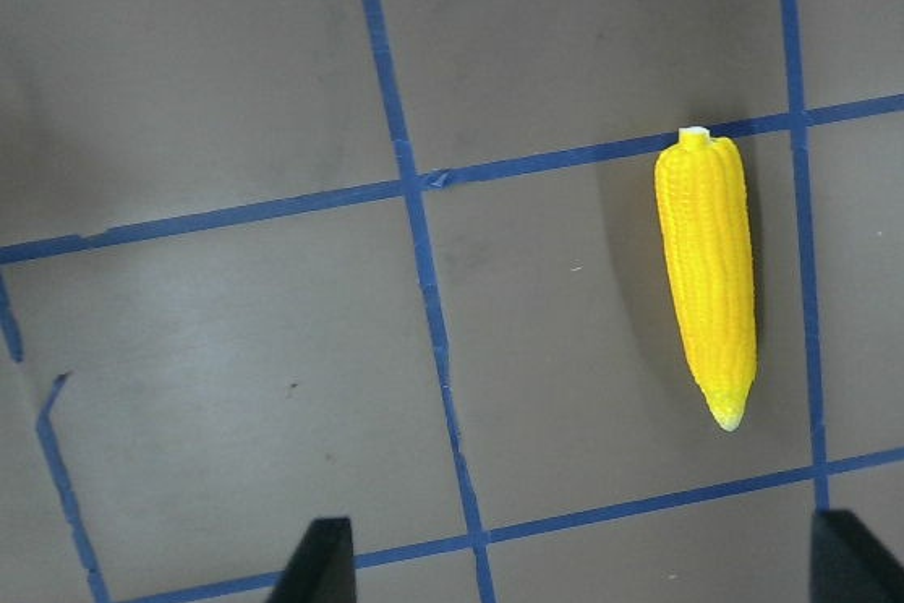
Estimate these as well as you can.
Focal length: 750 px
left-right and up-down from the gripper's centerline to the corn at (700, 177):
right by 83 millimetres / up by 76 millimetres
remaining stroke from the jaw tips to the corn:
260 millimetres
